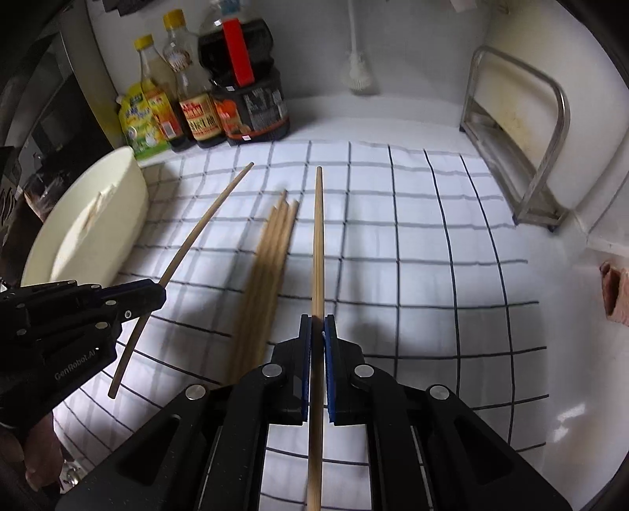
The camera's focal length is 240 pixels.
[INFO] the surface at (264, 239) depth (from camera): 8.5 in
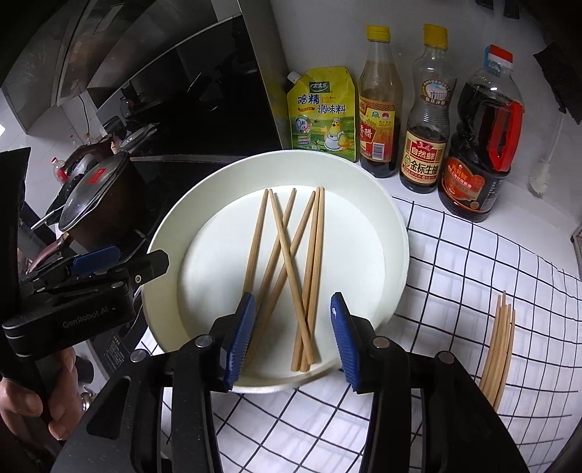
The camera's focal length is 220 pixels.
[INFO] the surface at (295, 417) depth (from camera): 7.0 in
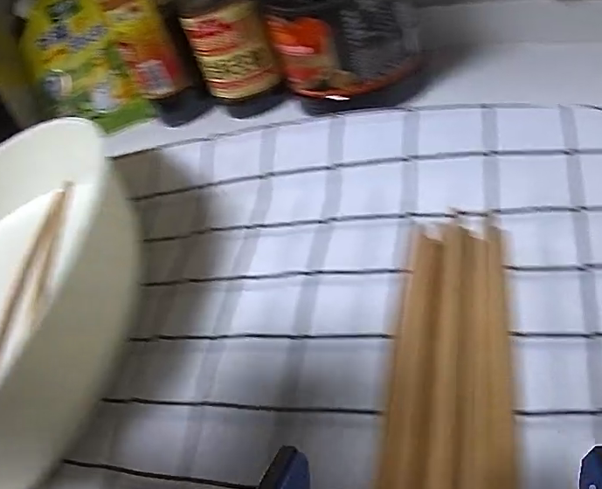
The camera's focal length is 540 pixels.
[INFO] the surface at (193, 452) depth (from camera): 9.6 in
